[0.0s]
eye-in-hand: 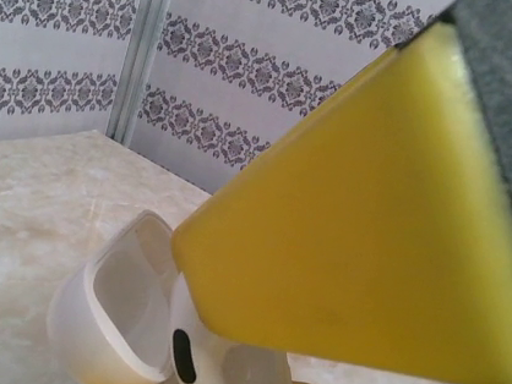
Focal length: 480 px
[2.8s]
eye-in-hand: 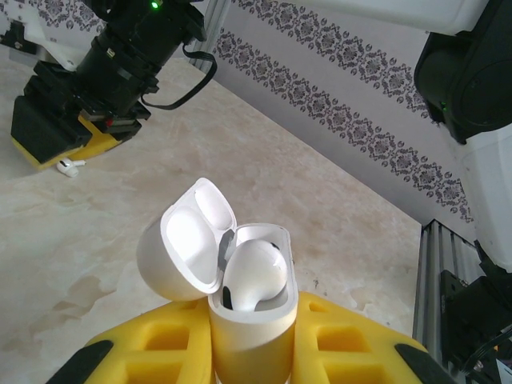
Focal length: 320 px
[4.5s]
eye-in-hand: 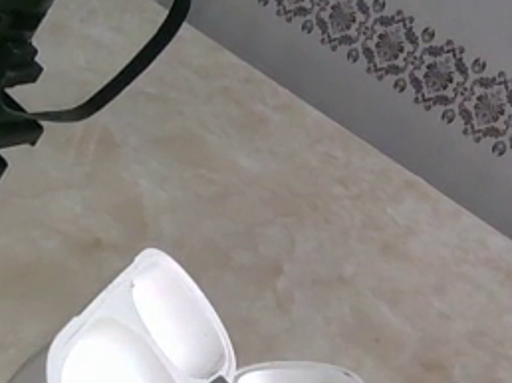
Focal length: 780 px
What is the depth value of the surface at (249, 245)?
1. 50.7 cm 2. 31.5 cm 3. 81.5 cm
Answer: 1
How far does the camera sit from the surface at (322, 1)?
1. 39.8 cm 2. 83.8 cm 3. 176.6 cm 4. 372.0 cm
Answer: 2
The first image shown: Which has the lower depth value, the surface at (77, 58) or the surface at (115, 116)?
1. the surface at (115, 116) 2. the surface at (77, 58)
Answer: 2
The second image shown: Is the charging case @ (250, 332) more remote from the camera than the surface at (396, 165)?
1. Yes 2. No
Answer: 2
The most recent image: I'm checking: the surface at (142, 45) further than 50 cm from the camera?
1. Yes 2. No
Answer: 1
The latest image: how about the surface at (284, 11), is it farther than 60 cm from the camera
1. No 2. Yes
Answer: 2
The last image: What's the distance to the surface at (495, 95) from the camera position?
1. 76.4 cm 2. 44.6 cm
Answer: 1
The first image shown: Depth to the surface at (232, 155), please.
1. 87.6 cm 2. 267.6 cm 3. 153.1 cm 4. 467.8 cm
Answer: 1
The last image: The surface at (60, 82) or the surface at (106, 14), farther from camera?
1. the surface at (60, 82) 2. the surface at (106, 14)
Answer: 2
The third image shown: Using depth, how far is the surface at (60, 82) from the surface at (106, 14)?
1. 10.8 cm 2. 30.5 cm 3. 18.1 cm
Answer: 3
